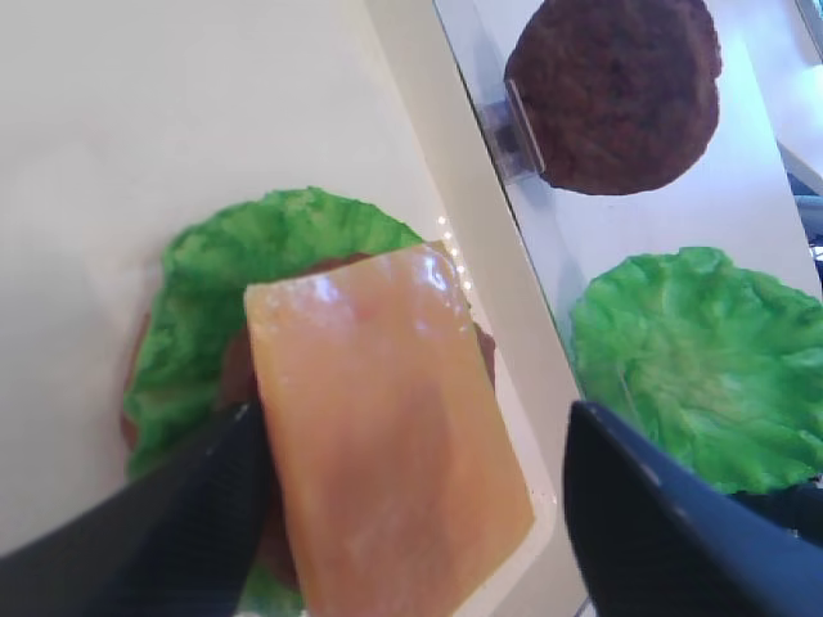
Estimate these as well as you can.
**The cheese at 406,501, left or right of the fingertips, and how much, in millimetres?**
Should be 2 mm to the left.

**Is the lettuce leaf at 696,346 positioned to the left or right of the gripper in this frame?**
It's right for the lettuce leaf at 696,346.

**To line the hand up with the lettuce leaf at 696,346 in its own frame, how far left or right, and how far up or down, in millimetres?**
Move 123 mm to the right and 57 mm down.

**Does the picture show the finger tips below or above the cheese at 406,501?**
In the picture, the finger tips are above the cheese at 406,501.

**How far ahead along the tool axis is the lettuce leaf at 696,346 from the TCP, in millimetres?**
142 mm from the fingertips.

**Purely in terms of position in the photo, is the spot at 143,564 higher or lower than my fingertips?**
In the photo, the spot at 143,564 appears lower than the fingertips.

